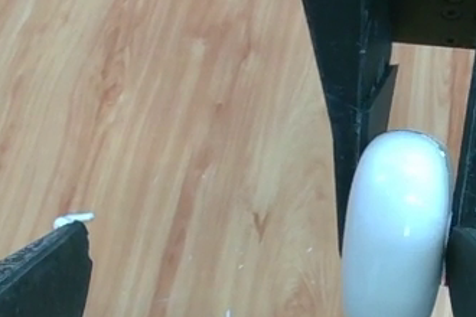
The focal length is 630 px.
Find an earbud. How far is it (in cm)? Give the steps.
Position in the image: (395, 225)
Edges: (344, 231), (444, 246)
Apparent size = sqrt((444 - 344)**2 + (246 - 231)**2) = 101 px
Physical size ~ 2.3 cm
Distance from the camera = focal length * physical size / apparent size = 630 * 2.3 / 101 = 14.3 cm
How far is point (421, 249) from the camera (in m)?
0.138
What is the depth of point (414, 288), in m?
0.141
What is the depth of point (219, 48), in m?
0.558
